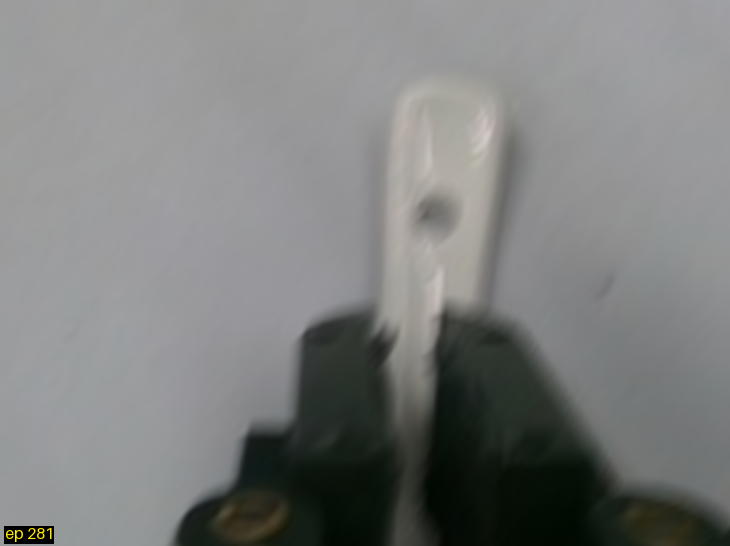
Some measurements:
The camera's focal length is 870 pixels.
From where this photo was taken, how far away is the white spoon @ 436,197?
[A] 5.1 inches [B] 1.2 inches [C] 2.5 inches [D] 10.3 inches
A

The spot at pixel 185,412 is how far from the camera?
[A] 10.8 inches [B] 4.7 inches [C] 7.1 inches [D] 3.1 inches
B

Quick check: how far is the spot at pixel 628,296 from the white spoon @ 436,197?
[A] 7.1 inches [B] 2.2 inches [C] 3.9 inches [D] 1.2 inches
D

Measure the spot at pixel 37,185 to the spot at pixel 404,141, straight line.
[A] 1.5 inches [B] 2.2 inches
B

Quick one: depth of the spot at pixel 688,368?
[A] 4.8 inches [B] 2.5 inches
A

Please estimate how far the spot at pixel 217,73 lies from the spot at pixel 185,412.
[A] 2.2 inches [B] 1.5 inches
A

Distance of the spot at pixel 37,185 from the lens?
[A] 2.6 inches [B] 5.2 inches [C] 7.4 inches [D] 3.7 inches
B

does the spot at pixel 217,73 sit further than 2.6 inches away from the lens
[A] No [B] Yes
B

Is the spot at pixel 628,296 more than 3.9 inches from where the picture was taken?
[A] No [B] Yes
B

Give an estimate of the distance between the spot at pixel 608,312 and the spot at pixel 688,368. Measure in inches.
0.5 inches

